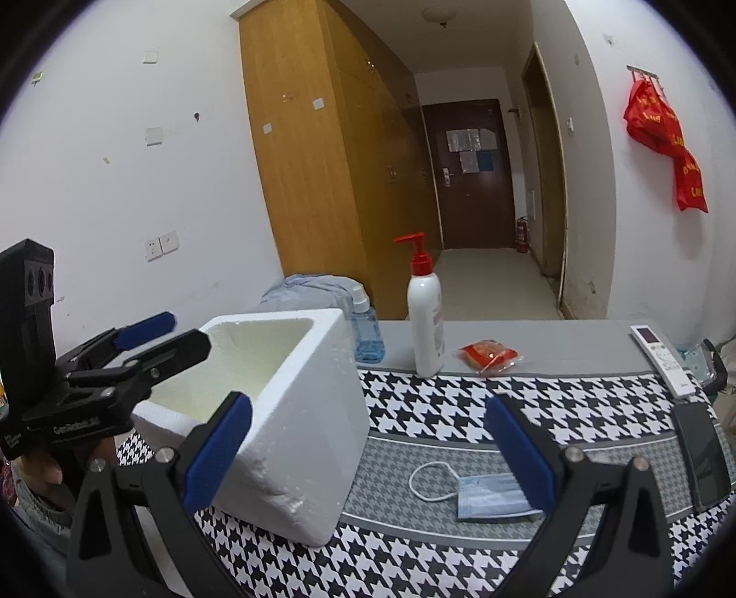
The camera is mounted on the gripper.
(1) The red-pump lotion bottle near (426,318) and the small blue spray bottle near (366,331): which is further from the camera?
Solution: the small blue spray bottle
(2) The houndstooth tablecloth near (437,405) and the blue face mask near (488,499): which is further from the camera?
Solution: the houndstooth tablecloth
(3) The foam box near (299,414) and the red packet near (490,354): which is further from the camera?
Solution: the red packet
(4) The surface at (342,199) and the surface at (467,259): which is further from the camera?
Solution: the surface at (467,259)
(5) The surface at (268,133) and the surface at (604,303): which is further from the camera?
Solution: the surface at (268,133)
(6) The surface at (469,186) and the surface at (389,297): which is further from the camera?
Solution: the surface at (469,186)
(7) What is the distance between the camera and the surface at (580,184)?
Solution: 115.6 centimeters
